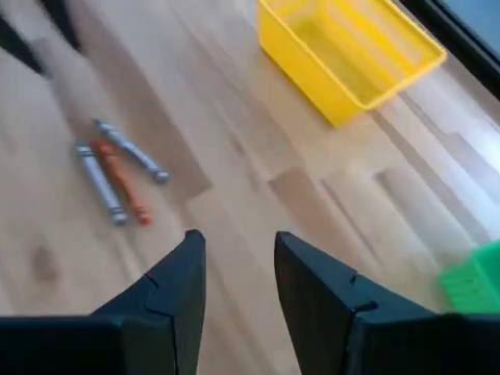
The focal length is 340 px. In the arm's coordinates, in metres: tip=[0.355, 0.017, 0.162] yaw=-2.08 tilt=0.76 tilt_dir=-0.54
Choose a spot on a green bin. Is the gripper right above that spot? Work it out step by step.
Green bin: at (476, 282)
Spot straight below the gripper: (221, 295)
Gap right in the picture ≈ 0.178 m
Gap up in the picture ≈ 0.005 m
Picture right, in the arm's axes = (cos(yaw), sin(yaw)) = (cos(-2.08), sin(-2.08)) = (-0.487, -0.873)
Picture up, in the arm's axes = (-sin(yaw), cos(yaw)) = (0.873, -0.487)
Move = gap right × picture right + gap up × picture up = 0.178 × (-0.487, -0.873) + 0.005 × (0.873, -0.487) = (-0.082, -0.158) m
Goal = tip + move = (0.355, 0.017) + (-0.082, -0.158) = (0.273, -0.141) m
Length of the move = √((-0.082)² + (-0.158)²) = 0.178 m
Lined up (within 0.02 m)? 0.178 ≥ 0.02, so no
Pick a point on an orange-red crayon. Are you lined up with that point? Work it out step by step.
Orange-red crayon: at (101, 146)
Spot straight below the gripper: (221, 295)
Gap right in the picture ≈ -0.109 m
Gap up in the picture ≈ 0.129 m
Picture right, in the arm's axes = (cos(yaw), sin(yaw)) = (cos(-2.08), sin(-2.08)) = (-0.487, -0.873)
Picture up, in the arm's axes = (-sin(yaw), cos(yaw)) = (0.873, -0.487)
Move = gap right × picture right + gap up × picture up = -0.109 × (-0.487, -0.873) + 0.129 × (0.873, -0.487) = (0.166, 0.032) m
Goal = tip + move = (0.355, 0.017) + (0.166, 0.032) = (0.521, 0.049) m
Length of the move = √(0.166² + 0.032²) = 0.169 m
Lined up (within 0.02 m)? 0.169 ≥ 0.02, so no
